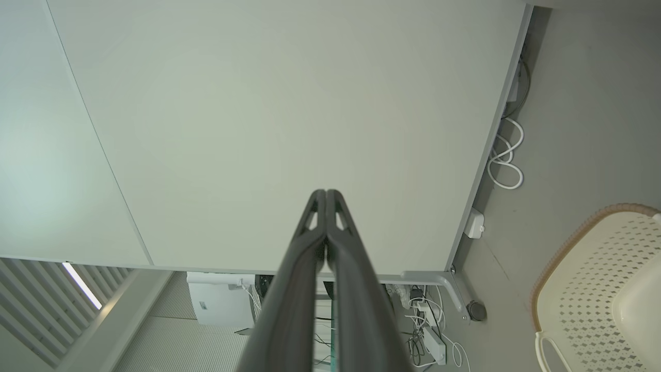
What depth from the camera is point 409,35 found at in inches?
23.16

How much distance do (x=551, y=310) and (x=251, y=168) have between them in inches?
30.33

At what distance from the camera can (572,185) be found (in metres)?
0.524

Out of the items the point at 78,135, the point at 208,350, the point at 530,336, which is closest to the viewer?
the point at 530,336

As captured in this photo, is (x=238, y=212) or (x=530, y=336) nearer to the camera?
(x=530, y=336)

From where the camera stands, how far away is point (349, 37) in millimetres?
593

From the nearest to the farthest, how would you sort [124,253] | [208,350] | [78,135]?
[78,135] < [124,253] < [208,350]

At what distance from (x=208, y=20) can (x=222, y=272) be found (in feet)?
2.874

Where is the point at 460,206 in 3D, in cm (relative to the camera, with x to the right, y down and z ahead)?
(43.9, 7.3, 82.9)

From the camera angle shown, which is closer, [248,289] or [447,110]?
[447,110]

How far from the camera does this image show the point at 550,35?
22.63 inches

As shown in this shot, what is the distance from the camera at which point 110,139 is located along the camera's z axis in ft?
2.406

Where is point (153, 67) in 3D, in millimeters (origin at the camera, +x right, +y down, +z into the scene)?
(-450, -299, 632)

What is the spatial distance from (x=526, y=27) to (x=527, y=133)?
0.851 feet

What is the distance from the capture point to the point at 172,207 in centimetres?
85.7

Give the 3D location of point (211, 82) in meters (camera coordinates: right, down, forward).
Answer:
(-0.303, -0.264, 0.652)

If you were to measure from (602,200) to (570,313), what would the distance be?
22.5cm

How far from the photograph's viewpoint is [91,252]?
3.202ft

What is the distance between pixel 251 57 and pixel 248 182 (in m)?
0.362

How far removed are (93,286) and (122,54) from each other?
9.834ft

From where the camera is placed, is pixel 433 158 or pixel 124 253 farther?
pixel 124 253

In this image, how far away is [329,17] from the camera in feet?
1.883

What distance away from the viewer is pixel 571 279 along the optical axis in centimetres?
40.2
